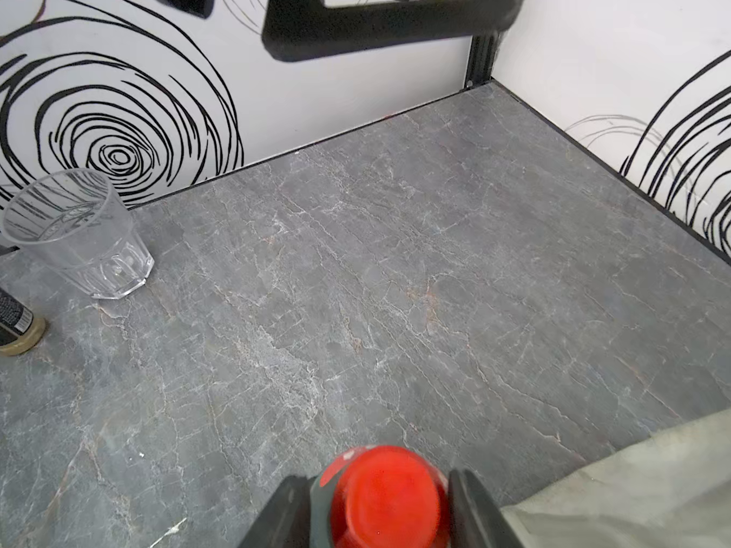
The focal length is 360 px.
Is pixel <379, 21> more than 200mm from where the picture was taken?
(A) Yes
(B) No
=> (B)
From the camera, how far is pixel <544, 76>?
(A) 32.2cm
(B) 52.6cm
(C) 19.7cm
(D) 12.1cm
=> (B)
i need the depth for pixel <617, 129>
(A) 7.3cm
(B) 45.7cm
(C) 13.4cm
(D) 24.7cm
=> (B)
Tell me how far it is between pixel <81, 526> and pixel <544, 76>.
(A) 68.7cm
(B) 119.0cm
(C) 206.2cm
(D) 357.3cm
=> (A)
